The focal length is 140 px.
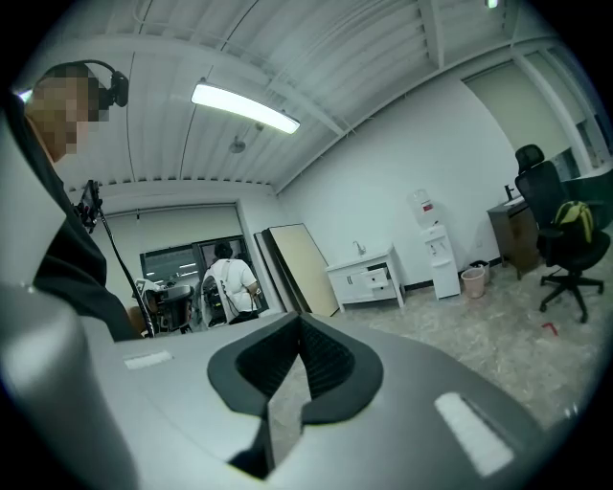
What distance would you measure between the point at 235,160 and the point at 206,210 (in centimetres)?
105.4

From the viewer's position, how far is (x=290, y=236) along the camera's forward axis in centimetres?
269.3

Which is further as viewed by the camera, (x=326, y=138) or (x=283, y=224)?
(x=283, y=224)

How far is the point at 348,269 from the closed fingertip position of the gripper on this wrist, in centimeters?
213.5

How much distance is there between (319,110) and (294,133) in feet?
2.009

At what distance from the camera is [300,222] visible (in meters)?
3.204

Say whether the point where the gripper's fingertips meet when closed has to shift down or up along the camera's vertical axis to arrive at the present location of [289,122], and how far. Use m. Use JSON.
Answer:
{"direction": "up", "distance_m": 1.415}

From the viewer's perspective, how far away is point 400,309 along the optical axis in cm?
158.0

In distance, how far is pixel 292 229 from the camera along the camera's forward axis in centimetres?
284.1

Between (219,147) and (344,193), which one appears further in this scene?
(344,193)

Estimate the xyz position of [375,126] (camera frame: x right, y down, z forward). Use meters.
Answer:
(1.169, -1.831, 1.804)

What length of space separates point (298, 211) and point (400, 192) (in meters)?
2.049

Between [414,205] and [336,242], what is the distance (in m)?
1.478

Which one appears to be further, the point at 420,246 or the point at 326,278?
the point at 326,278

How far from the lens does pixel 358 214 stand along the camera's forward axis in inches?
91.00

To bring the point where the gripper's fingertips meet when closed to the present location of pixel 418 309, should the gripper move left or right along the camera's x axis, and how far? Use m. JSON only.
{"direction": "right", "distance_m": 1.405}

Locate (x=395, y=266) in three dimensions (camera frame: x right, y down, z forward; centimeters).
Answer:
(145.2, 39.4, 203.3)

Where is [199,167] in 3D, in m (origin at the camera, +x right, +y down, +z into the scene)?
(-1.613, -1.172, 1.845)

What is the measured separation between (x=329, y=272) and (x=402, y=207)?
1.502 meters

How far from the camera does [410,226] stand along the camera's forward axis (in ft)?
5.922

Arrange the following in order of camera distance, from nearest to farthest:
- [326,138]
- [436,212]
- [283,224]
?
[436,212]
[326,138]
[283,224]

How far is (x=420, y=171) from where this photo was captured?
1574 mm

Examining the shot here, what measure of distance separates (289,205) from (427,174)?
2.719m

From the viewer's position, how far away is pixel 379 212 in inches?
81.81

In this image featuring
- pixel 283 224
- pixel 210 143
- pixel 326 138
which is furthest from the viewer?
pixel 283 224

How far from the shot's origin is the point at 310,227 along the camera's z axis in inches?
119.41

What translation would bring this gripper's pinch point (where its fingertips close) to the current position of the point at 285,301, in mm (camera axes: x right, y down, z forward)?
(-282, 998, 2288)
